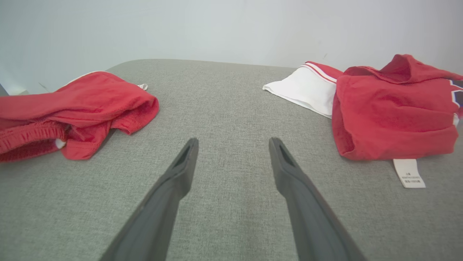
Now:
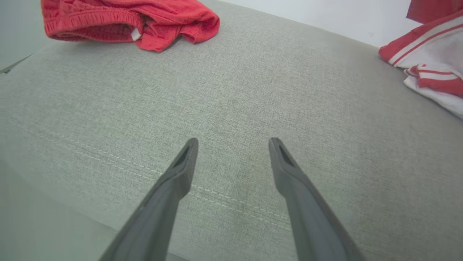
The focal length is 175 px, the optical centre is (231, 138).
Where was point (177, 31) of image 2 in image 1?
[107, 127]
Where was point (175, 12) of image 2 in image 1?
[100, 109]
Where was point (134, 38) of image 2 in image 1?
[58, 146]
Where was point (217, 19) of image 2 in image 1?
[154, 99]
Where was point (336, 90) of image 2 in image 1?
[300, 154]
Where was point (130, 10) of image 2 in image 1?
[44, 121]
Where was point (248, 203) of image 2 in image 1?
out of view
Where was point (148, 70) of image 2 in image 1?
[74, 189]
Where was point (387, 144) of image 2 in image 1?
[372, 215]
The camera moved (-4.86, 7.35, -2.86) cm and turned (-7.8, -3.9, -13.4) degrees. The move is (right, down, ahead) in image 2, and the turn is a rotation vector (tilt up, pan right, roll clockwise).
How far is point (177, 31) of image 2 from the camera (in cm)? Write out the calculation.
In image 1: (107, 127)
Lens distortion: small
With the camera's turn undone = (107, 127) rotated by (7.8, 3.9, 13.4) degrees = (129, 77)
Disparity in x = 129 − 177 = -48 px
Pixels from centre = 129 − 231 = -102 px
Depth = (focal length × move right − pixels from centre × move ahead) / disparity = (175 × (-4.86) − (-102) × (-2.86)) / (-48) = (-850.5 − 291.72) / (-48) = -1142.22 / (-48) = 23.8 cm
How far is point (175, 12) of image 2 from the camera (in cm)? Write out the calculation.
In image 1: (100, 109)
Lens distortion: small
With the camera's turn undone = (100, 109) rotated by (7.8, 3.9, 13.4) degrees = (125, 57)
Disparity in x = 125 − 175 = -50 px
Pixels from centre = 125 − 231 = -106 px
Depth = (focal length × move right − pixels from centre × move ahead) / disparity = (175 × (-4.86) − (-106) × (-2.86)) / (-50) = (-850.5 − 303.16) / (-50) = -1153.66 / (-50) = 23.1 cm
